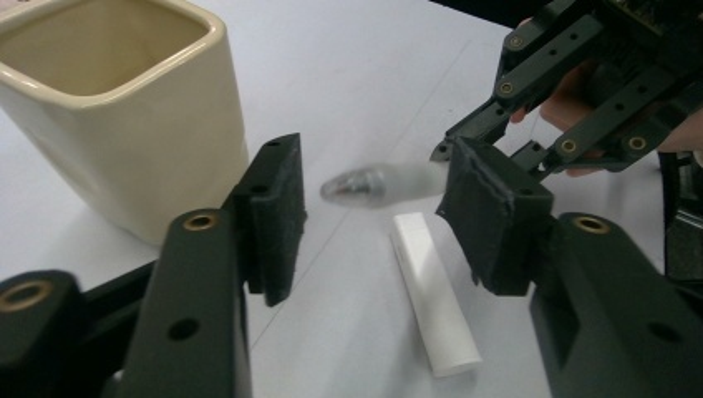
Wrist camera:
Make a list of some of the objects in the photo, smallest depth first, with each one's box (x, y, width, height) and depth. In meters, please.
- cream ceramic cup: [0, 0, 249, 244], 0.134 m
- white rectangular stick: [391, 212, 90, 164], 0.170 m

